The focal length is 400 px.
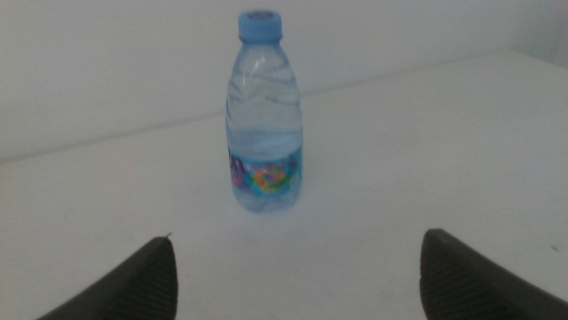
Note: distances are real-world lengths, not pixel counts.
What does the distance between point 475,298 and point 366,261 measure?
0.760ft

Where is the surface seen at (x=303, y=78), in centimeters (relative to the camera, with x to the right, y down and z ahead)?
(2.0, -11.4, 54.7)

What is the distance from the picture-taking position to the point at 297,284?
0.971ft

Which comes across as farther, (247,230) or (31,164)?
(31,164)

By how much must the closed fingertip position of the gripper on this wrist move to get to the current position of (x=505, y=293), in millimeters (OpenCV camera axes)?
(39, -3, -39)

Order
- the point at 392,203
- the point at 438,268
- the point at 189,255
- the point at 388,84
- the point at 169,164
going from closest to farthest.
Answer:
1. the point at 438,268
2. the point at 189,255
3. the point at 392,203
4. the point at 169,164
5. the point at 388,84

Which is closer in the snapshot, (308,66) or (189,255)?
(189,255)

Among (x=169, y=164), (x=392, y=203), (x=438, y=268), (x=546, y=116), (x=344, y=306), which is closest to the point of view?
(x=438, y=268)

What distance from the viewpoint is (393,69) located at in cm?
60.7

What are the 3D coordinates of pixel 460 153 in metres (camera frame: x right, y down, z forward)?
(0.184, -0.009, 0.432)

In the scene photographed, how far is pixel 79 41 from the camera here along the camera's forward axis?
41.0 centimetres

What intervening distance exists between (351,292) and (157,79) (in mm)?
324

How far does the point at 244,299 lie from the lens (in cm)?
28.6

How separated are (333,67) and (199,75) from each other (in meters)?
0.19

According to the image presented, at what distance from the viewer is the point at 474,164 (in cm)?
41.4

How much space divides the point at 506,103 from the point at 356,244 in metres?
0.33

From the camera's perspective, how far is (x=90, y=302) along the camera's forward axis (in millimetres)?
81

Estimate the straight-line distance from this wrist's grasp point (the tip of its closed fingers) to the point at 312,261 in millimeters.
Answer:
202

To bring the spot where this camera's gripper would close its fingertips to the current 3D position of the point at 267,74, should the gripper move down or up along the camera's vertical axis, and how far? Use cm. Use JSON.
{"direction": "up", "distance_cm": 9.4}

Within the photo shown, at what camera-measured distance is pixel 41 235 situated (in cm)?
34.3

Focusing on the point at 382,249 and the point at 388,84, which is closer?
the point at 382,249

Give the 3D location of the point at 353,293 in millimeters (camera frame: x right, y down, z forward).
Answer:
(47, 94, 289)

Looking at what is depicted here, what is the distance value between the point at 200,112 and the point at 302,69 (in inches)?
5.79

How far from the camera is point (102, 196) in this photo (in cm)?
38.5

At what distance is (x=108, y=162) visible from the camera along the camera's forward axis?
1.412 ft

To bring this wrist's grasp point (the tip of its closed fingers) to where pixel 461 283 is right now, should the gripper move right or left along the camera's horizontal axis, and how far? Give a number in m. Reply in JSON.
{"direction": "right", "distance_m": 0.036}

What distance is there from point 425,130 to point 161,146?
307mm
